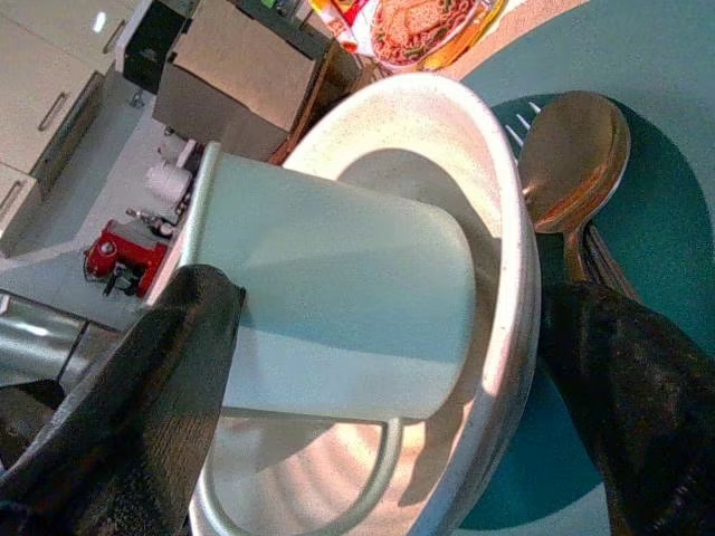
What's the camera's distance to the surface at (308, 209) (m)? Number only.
0.116

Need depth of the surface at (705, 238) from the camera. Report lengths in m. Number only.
0.110

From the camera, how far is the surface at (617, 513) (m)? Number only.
0.071

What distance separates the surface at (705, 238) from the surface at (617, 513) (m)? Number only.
0.075

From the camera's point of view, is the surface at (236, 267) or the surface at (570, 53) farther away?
surface at (570, 53)

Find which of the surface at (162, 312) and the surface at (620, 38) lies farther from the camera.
surface at (620, 38)

